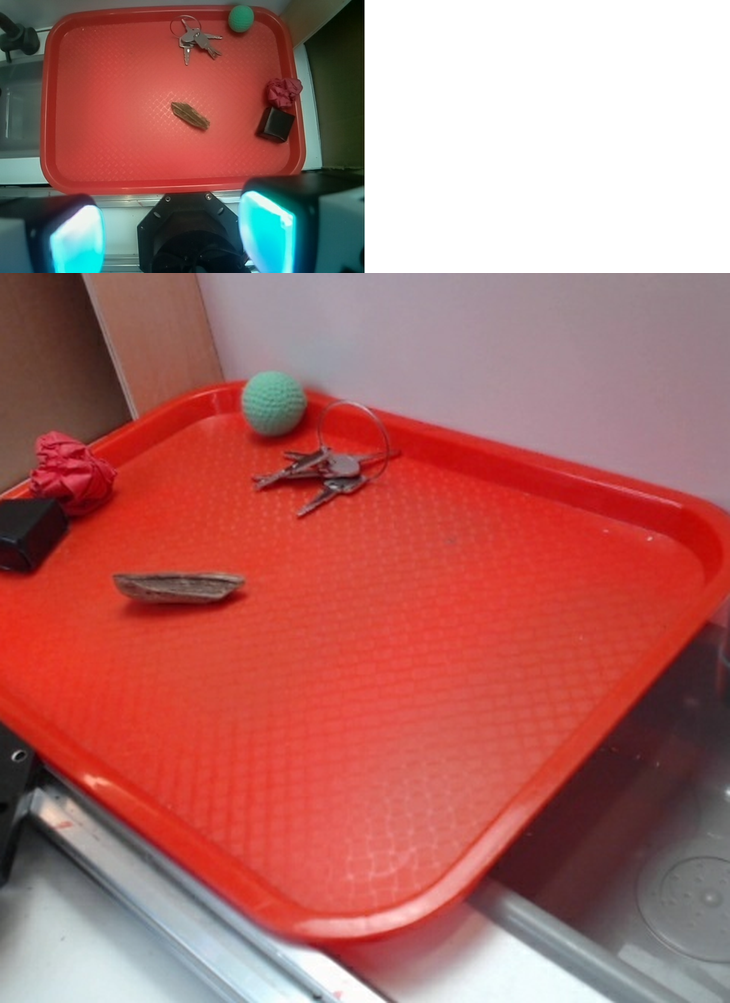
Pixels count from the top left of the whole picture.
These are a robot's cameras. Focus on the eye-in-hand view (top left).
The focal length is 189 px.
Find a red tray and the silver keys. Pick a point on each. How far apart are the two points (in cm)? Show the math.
Red tray: at (114, 114), depth ~ 29.7 cm
Silver keys: at (194, 40), depth ~ 30.3 cm
Gap in the image plane ~ 17.7 cm
Depth gap = 30.3 - 29.7 = 0.6 cm
Total distance = sqrt(gap in the image plane**2 + depth gap**2) = sqrt(17.7**2 + 0.6**2) = 17.7 cm
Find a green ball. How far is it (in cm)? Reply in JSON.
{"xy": [241, 19], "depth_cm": 29.0}
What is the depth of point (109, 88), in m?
0.301
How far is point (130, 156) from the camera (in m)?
0.292
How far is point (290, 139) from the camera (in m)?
0.295
